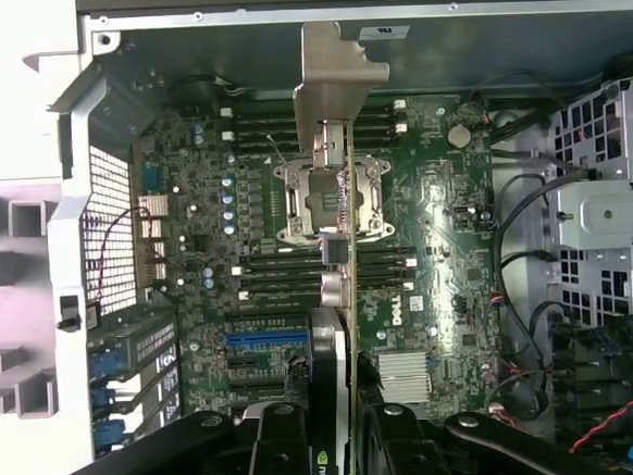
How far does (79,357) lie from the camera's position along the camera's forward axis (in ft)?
0.727

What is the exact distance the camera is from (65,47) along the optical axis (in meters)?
0.225

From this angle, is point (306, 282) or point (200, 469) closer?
point (200, 469)

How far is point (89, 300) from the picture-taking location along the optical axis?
239mm

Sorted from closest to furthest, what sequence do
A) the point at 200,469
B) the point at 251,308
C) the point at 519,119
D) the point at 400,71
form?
1. the point at 200,469
2. the point at 400,71
3. the point at 251,308
4. the point at 519,119

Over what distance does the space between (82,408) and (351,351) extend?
169mm

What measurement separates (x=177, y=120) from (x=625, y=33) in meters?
0.337

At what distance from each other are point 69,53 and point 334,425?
0.751 feet

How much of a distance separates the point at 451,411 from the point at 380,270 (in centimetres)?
14.3

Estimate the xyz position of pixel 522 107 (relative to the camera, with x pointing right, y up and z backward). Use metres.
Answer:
(0.191, 0.121, -0.400)

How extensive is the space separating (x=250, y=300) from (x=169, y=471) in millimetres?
290

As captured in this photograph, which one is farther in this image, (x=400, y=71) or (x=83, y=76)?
(x=400, y=71)

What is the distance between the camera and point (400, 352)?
374mm

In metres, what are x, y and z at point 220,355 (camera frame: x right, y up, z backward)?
(-0.084, -0.104, -0.371)

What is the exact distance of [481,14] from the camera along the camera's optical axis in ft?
0.777

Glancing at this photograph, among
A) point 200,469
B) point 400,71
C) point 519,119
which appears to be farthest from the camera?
point 519,119

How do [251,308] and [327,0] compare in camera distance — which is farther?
[251,308]

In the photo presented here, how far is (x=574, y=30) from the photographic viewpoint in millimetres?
270

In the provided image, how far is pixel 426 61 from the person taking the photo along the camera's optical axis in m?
0.318

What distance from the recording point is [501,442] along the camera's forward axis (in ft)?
0.295

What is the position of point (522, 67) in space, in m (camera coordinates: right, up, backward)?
(0.162, 0.133, -0.340)

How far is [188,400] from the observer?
371 mm

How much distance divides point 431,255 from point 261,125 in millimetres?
188
